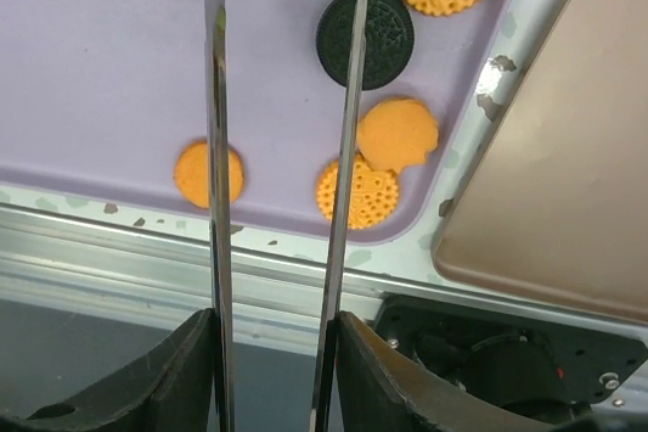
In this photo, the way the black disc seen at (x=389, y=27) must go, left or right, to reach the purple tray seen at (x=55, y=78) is left.
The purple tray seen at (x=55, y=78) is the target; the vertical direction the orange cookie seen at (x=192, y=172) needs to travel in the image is up.
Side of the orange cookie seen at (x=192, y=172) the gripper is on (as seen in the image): right
